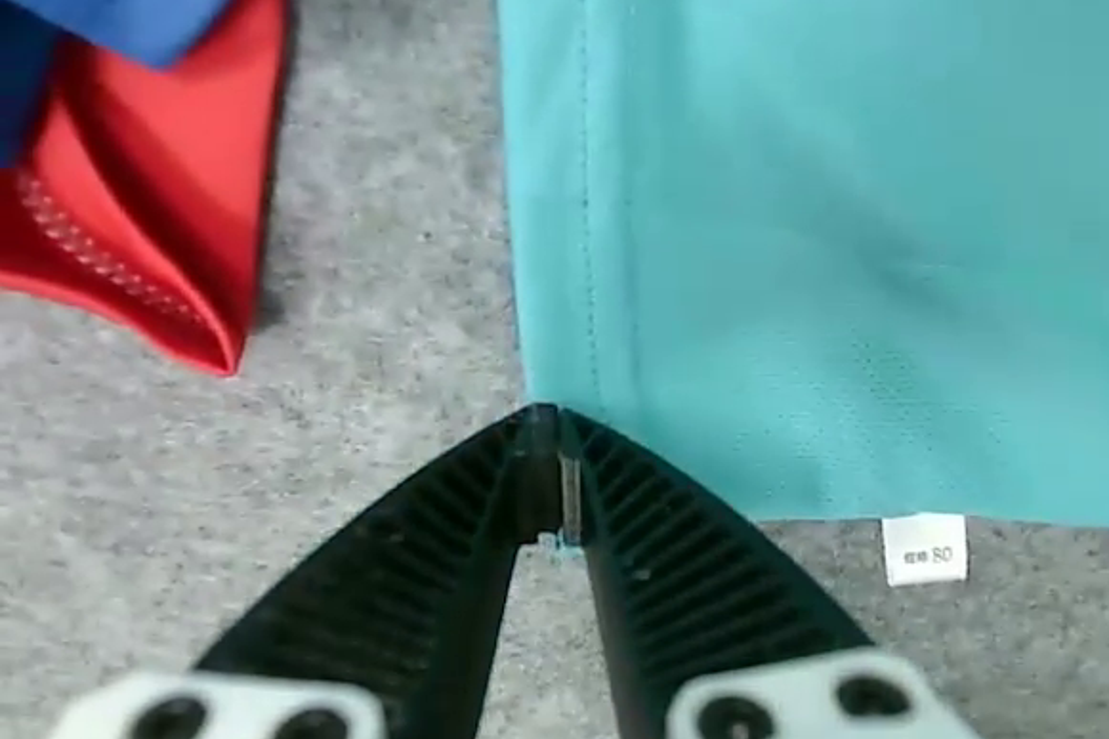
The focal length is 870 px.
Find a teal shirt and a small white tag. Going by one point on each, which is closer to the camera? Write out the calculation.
Teal shirt: pixel (859, 174), depth ≈ 13.5 cm
Small white tag: pixel (926, 554), depth ≈ 17.2 cm
Depths: 13.5 < 17.2
Closer: teal shirt
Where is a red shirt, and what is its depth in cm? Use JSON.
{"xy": [134, 212], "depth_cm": 13.1}
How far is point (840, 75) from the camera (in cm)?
13.2
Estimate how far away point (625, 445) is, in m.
0.119
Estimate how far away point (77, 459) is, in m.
0.164
